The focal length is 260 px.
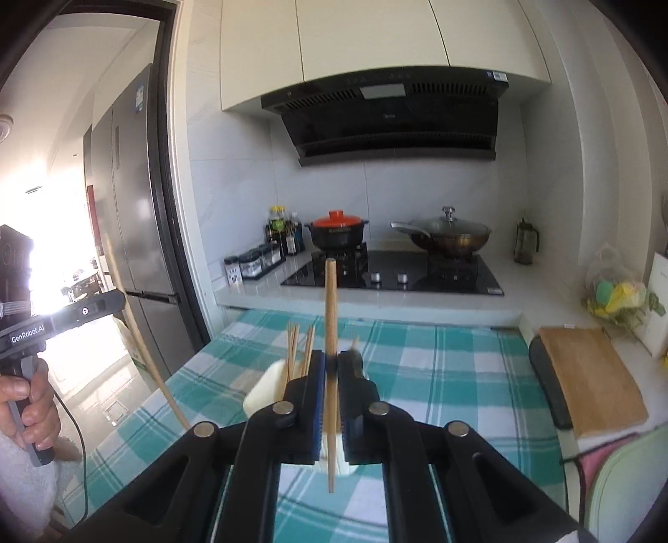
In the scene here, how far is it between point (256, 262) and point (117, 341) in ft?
10.029

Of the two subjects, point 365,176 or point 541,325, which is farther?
point 365,176

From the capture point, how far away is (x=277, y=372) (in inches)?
15.73

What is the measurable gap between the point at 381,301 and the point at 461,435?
66.4cm

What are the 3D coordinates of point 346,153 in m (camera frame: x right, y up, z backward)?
(0.075, 0.589, -1.003)

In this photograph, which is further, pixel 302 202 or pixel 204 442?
pixel 302 202

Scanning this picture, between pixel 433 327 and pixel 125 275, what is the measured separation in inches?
58.48

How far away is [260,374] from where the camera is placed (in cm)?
56.4

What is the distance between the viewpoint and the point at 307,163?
1.089 metres

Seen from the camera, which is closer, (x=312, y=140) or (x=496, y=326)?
(x=496, y=326)

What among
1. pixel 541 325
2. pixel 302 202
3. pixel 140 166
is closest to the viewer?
pixel 541 325

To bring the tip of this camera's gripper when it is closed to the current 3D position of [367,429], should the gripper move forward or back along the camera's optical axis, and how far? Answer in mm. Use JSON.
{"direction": "back", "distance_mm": 54}

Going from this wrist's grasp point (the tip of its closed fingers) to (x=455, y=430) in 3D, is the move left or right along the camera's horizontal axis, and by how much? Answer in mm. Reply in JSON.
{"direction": "right", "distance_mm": 39}

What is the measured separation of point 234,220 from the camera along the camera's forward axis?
1.000m

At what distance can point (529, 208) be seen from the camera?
2.775 ft

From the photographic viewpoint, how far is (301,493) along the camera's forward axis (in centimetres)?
29.3

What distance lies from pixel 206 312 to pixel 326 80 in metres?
0.941

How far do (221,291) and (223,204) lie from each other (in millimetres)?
350

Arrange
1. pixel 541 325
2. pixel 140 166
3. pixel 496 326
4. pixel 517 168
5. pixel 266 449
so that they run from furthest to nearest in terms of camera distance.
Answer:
pixel 517 168
pixel 140 166
pixel 496 326
pixel 541 325
pixel 266 449

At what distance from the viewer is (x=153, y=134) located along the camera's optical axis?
0.624 m

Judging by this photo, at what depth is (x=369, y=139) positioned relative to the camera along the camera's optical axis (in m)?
0.923

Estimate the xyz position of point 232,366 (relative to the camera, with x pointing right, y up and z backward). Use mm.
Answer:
(-243, -195, -595)

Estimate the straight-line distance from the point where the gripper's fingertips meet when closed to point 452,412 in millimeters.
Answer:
399

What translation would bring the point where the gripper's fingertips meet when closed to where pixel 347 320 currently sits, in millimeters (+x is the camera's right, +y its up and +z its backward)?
(53, -54, -610)

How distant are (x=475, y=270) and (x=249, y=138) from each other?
3.657 ft

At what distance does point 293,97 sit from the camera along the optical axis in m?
0.725

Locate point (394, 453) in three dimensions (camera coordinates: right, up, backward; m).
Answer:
(0.018, -0.046, -0.060)
